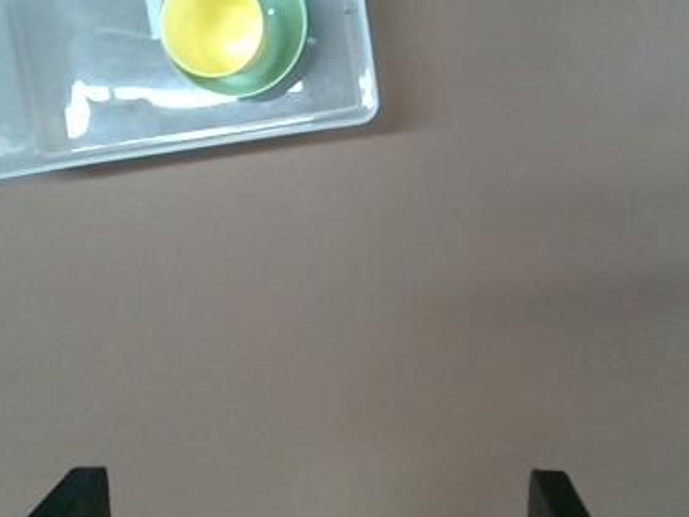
Input: The bowl at (285, 26) from the spot at pixel (473, 15), distance?
A: 0.107 m
B: 0.163 m
Output: B
Input: depth check: the cup at (212, 22) vs the box at (28, 15), which is farther
A: the cup
B: the box
Output: B
Input: What is the distance between the camera and the bowl at (285, 26)?
A: 0.806 m
B: 0.559 m
Output: B
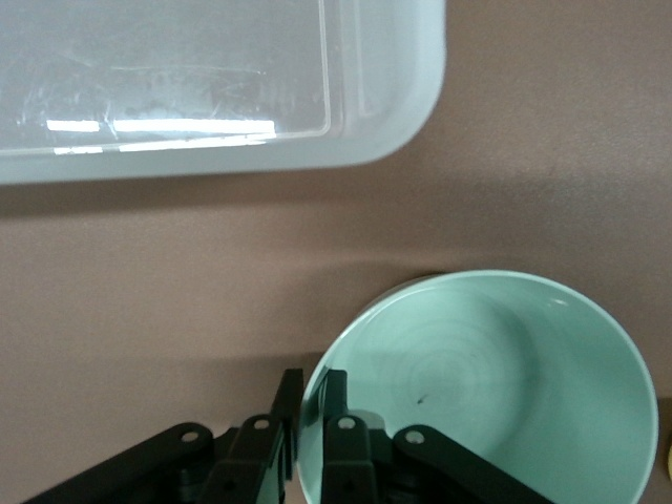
Input: The spot at pixel (516, 204) from the bowl at (504, 389), distance?
A: 0.081 m
B: 0.050 m
C: 0.032 m
D: 0.020 m
Output: A
Input: What is the distance between the camera and the spot at pixel (550, 336)?
A: 0.094 m
B: 0.160 m
C: 0.055 m
Output: B
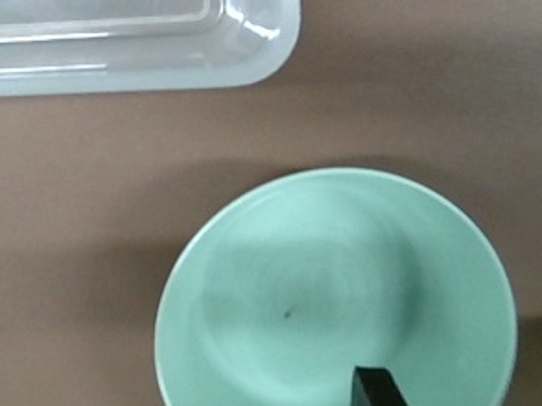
Input: The spot at pixel (30, 19) from the spot at pixel (380, 11), distance?
A: 0.128 m
B: 0.240 m
C: 0.069 m
Output: A
Input: What is the distance between the camera and the spot at pixel (72, 394)?
A: 0.535 m
B: 0.151 m
C: 0.284 m
Output: C
